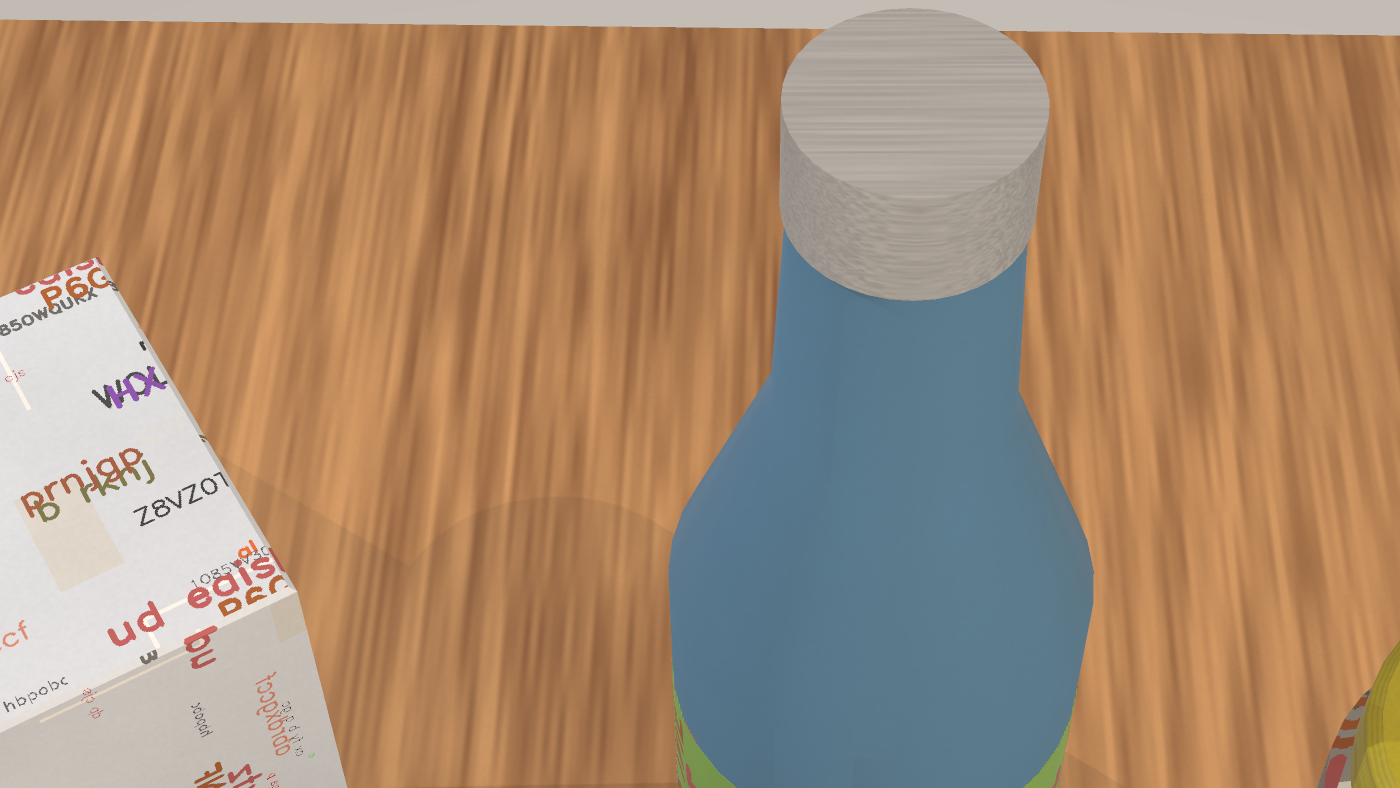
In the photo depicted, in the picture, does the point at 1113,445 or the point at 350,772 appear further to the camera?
the point at 1113,445

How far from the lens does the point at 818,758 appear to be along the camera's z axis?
0.336 metres

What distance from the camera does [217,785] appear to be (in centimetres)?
34.8

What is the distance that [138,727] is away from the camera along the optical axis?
329 mm

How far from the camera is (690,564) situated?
342mm

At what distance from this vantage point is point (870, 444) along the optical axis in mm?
303

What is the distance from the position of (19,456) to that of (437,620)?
0.180 m

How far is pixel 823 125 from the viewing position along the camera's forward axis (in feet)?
0.904

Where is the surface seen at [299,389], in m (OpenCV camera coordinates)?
(-0.089, -0.001, 0.550)

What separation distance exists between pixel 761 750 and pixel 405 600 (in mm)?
186

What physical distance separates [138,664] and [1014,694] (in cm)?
11.5

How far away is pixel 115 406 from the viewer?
0.345 m

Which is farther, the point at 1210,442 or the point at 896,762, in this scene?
the point at 1210,442

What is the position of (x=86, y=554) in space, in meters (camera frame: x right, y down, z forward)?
(-0.082, 0.021, 0.330)

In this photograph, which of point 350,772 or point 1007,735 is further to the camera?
point 350,772

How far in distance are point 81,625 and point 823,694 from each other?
97mm

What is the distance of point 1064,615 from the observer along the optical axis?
33.6 cm
